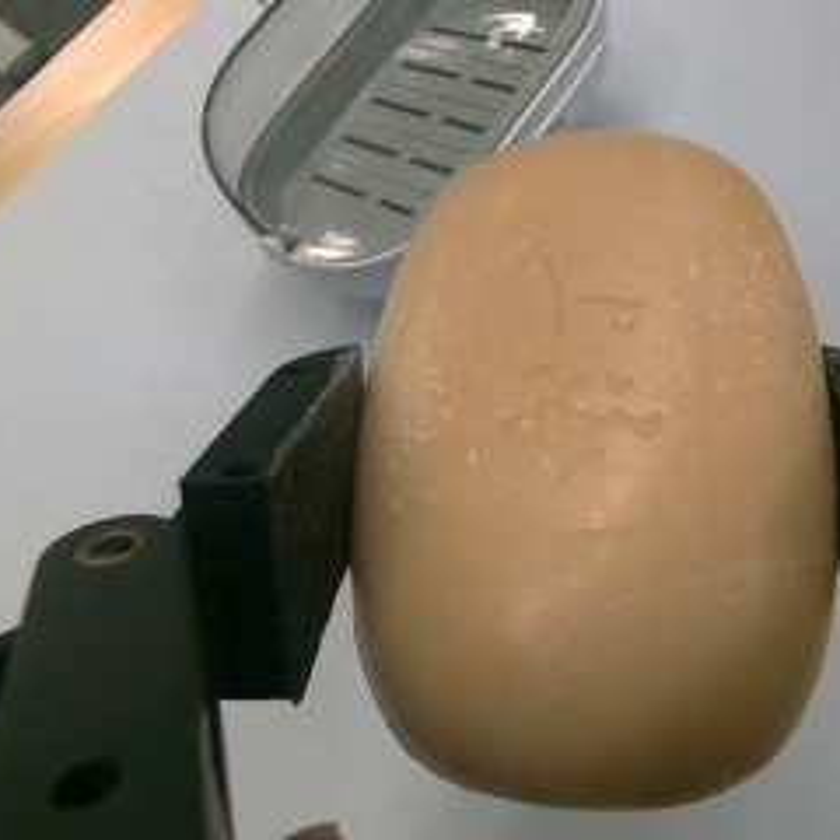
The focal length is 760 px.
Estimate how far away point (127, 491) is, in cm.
24.3
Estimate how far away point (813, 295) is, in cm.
23.5
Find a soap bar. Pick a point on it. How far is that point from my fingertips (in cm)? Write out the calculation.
Where the fingertips would meet: at (569, 387), depth ≈ 10.8 cm
Soap bar: at (593, 558), depth ≈ 7.9 cm
Forward = object depth - fingertip depth = 7.9 - 10.8 = -2.9 cm
Right of the fingertips ≈ 0.1 cm
Down from the fingertips ≈ 1.9 cm
Straight-line distance = sqrt(forward^2 + right^2 + down^2) = sqrt((-2.9)^2 + 0.1^2 + 1.9^2) = 3.5 cm
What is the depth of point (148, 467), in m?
0.245
